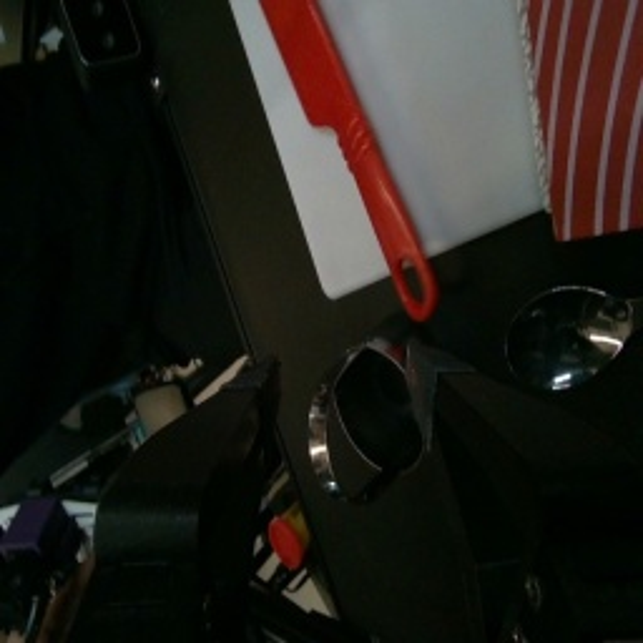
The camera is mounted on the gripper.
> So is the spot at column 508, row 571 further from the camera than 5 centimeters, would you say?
yes
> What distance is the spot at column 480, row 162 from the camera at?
It's about 16 centimeters away.
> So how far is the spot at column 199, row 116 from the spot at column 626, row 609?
That's roughly 30 centimeters.
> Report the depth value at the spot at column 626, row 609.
About 6 centimeters.
